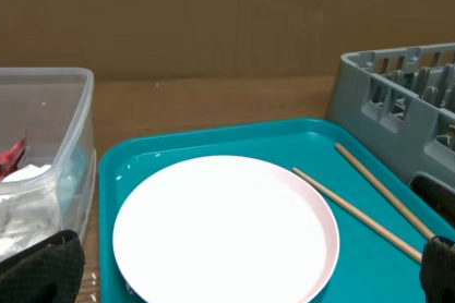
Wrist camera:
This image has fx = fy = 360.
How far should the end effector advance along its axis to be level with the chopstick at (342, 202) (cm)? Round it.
22

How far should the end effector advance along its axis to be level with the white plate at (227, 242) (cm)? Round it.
16

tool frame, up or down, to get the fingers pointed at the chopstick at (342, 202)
down

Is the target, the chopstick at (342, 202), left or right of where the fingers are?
right

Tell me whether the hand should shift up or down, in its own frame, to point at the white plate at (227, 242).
down

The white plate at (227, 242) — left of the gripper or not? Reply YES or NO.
YES.

